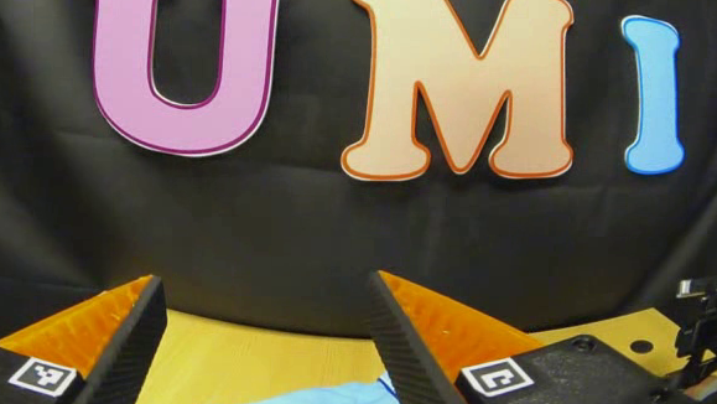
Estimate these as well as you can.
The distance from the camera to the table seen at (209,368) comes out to 48.3 centimetres.
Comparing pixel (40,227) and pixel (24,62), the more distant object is pixel (40,227).
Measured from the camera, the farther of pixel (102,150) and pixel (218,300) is pixel (218,300).
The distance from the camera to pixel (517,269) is 57.6 centimetres.
